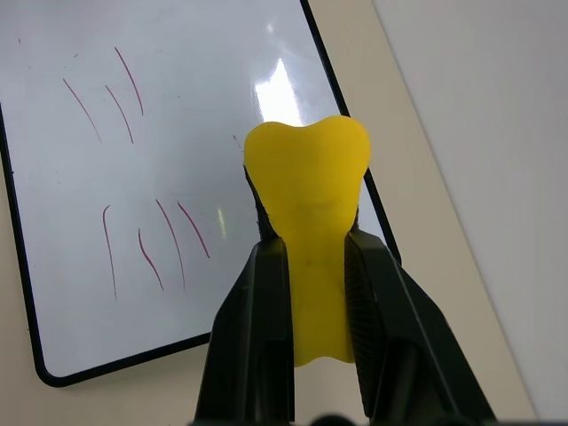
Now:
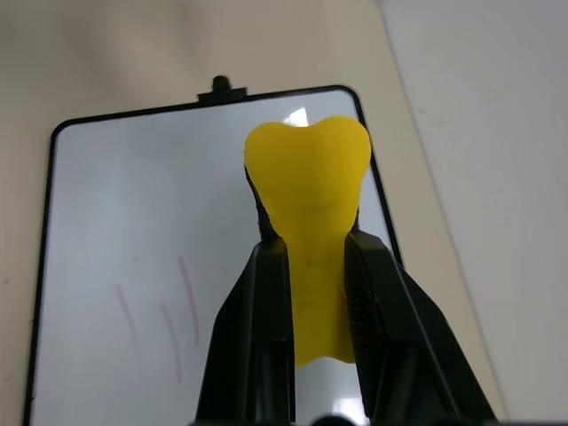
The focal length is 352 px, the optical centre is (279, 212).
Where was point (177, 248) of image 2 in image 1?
[108, 53]
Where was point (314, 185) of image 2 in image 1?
moved
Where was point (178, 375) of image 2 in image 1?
[126, 154]
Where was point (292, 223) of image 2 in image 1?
moved
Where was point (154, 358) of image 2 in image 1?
[103, 144]
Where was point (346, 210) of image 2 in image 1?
moved
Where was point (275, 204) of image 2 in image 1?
moved
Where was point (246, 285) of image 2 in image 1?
on the gripper
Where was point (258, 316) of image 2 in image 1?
on the gripper
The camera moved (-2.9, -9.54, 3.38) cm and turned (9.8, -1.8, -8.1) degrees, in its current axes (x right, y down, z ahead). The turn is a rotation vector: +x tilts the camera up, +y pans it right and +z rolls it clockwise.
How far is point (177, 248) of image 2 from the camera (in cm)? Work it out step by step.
Match in image 1: (108, 53)
Lens distortion: small
Without the rotation = (108, 53) rotated by (-9.8, 1.8, 8.1) degrees = (150, 103)
Parallax in y = 103 - 248 = -145 px
Pixels from centre = 103 - 212 = -109 px
Depth = (focal length × move down - pixels from centre × move ahead) / parallax = (352 × (-9.54) - (-109) × 3.38) / (-145) = (-3358.08 - (-368.42)) / (-145) = -2989.66 / (-145) = 20.6 cm
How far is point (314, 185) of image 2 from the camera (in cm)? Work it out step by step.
Match in image 1: it moved, so can't triangulate
Depth ≈ 9.7 cm
